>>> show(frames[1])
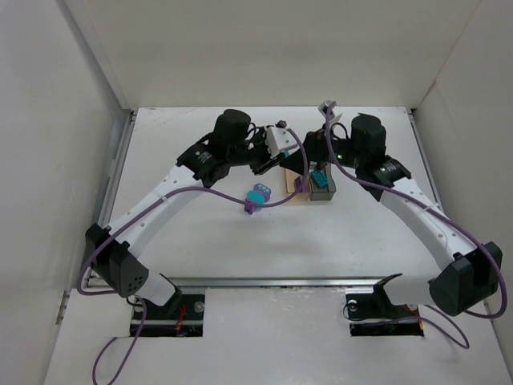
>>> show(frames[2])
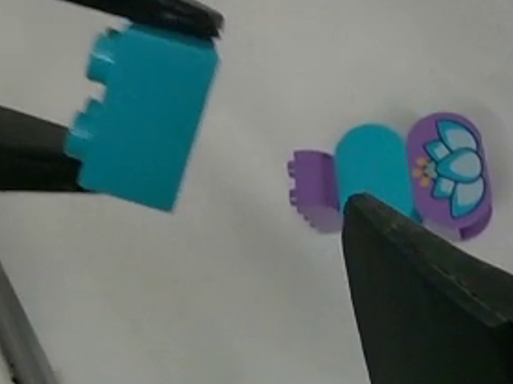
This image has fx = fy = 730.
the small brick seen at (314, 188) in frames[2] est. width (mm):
25
